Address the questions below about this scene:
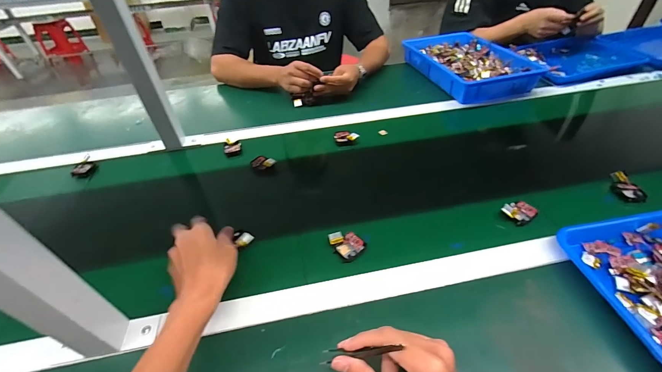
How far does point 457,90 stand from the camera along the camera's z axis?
757 mm

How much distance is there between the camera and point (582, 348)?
1.152ft

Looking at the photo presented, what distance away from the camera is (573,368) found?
1.108 ft

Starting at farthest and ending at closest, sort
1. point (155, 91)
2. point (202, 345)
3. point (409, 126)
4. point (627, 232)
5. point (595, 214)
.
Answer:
point (409, 126) → point (155, 91) → point (595, 214) → point (627, 232) → point (202, 345)

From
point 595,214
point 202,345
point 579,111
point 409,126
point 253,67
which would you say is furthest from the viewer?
point 579,111

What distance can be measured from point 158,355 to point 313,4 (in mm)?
948

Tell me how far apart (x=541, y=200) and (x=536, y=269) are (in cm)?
17.9

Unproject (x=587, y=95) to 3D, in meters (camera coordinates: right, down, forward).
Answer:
(1.819, -0.642, 2.110)

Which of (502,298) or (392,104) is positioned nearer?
(502,298)

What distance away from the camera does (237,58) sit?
0.855 metres

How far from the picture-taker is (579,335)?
36.2 centimetres

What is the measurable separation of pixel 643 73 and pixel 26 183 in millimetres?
1592

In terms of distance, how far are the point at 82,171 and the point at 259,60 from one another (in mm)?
573

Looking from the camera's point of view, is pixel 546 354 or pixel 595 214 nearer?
pixel 546 354

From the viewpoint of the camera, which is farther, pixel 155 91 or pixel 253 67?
pixel 253 67

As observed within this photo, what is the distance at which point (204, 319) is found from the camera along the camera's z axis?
321 mm

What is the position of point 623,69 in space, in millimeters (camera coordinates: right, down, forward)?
(835, -334, 847)

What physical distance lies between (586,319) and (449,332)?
0.166 m

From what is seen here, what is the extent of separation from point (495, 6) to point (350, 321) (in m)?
1.186

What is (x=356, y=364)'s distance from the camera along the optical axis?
291mm

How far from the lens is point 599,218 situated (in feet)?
1.622

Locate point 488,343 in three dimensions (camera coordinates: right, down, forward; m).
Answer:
(0.192, 0.192, 0.366)

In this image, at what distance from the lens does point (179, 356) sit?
287mm
